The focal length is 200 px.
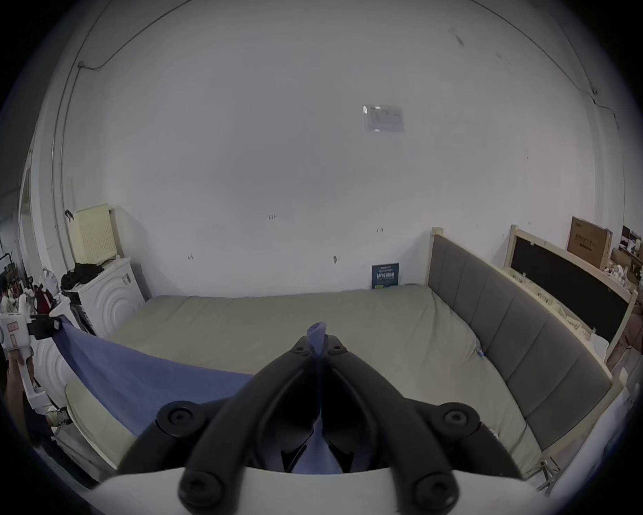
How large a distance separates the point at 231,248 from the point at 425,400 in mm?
1233

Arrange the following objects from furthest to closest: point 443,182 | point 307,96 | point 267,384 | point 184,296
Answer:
point 184,296 → point 443,182 → point 307,96 → point 267,384

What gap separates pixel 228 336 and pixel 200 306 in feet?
1.37

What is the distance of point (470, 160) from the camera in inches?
35.73

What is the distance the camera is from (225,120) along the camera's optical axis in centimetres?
87.3

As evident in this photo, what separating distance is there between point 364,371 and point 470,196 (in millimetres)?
1391

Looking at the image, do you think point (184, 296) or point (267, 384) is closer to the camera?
point (267, 384)

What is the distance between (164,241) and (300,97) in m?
1.32

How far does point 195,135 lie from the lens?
2.948 ft

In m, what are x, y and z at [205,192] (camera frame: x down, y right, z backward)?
(-0.394, -0.713, -1.028)

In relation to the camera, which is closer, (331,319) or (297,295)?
(331,319)

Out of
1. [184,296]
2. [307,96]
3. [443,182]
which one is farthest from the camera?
[184,296]

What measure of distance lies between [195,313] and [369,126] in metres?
1.46

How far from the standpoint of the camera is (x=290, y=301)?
1104mm

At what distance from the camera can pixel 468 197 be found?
999 mm

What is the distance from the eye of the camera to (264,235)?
1.12m

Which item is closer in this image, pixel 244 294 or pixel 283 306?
pixel 283 306

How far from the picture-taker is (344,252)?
3.761 feet

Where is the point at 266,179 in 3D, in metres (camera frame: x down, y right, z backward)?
(-0.430, -0.303, -1.003)

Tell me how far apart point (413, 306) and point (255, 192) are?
3.416ft

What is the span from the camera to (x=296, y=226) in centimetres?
109.6

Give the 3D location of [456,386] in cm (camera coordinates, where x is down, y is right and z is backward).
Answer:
(42.8, 44.4, -45.5)

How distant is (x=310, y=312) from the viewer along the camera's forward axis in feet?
3.21
